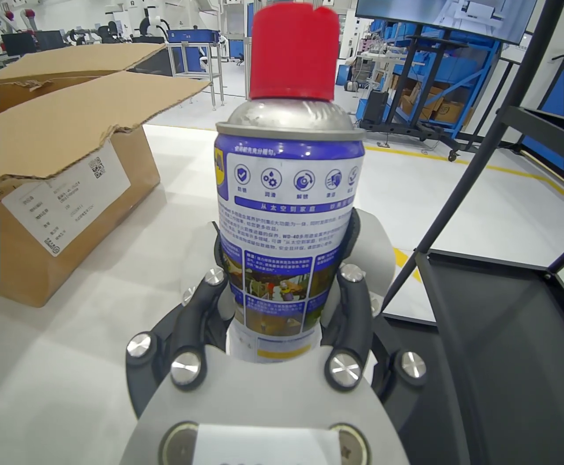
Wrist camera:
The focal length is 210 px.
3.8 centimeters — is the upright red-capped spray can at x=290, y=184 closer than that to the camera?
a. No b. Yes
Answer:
a. No
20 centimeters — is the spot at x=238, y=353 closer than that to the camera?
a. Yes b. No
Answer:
a. Yes
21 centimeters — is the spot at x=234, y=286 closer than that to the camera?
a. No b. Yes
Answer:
b. Yes
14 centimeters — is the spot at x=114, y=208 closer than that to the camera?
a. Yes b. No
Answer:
b. No
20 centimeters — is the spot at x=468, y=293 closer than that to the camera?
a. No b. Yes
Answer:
a. No
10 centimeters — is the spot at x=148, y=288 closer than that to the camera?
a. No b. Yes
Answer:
a. No
